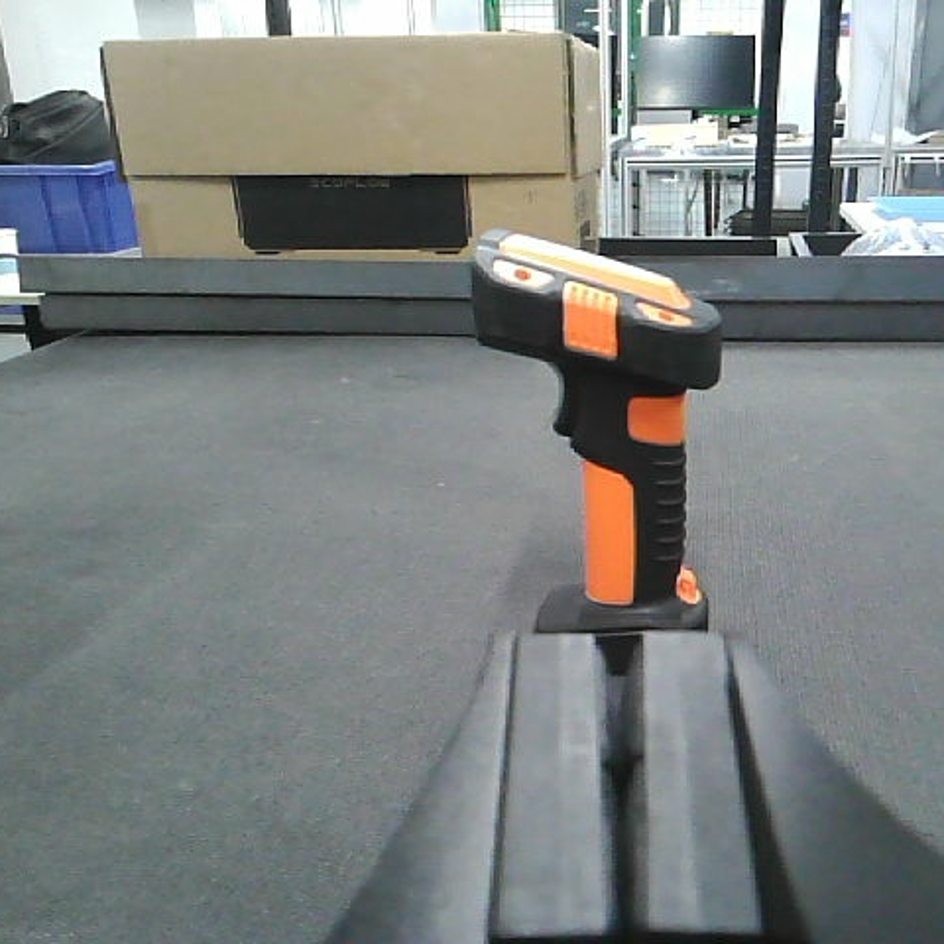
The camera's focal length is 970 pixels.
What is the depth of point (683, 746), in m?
0.089
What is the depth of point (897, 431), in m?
0.717
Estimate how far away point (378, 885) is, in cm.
7.4
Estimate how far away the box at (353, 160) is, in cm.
95.2
